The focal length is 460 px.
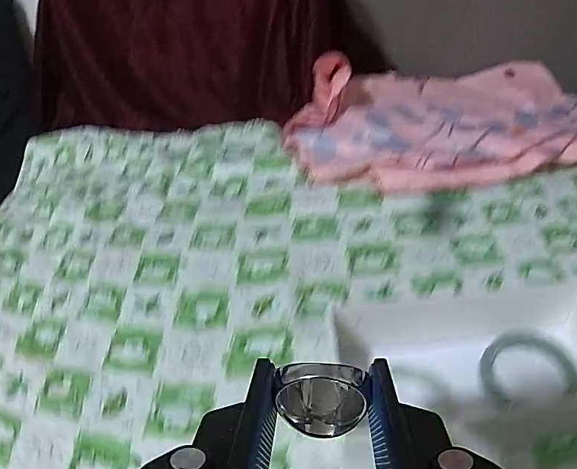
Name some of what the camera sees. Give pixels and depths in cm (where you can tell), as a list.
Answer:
- open white box [365, 332]: 29.0 cm
- green jade bangle [530, 369]
- pink garment [456, 129]: 54.4 cm
- green-and-white patterned cloth [142, 272]: 39.2 cm

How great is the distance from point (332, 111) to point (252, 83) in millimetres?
118

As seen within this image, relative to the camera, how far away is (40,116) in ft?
2.110

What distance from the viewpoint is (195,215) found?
462mm

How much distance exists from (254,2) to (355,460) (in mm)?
552

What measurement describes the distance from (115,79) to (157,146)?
0.133m

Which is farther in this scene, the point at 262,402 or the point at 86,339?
the point at 86,339

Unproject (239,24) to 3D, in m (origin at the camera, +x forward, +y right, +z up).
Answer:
(0.577, -0.069, 0.284)

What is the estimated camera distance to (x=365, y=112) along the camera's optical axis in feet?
1.969

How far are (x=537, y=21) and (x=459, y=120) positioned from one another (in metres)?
0.391

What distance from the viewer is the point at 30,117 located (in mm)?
647

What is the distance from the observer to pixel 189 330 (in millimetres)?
329

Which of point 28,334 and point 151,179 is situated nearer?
point 28,334

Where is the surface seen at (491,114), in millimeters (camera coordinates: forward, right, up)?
(614, 294, 180)

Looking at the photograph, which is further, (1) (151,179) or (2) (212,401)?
(1) (151,179)

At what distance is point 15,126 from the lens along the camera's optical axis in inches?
27.72

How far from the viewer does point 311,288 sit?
359 millimetres

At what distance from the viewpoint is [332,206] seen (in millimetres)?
452
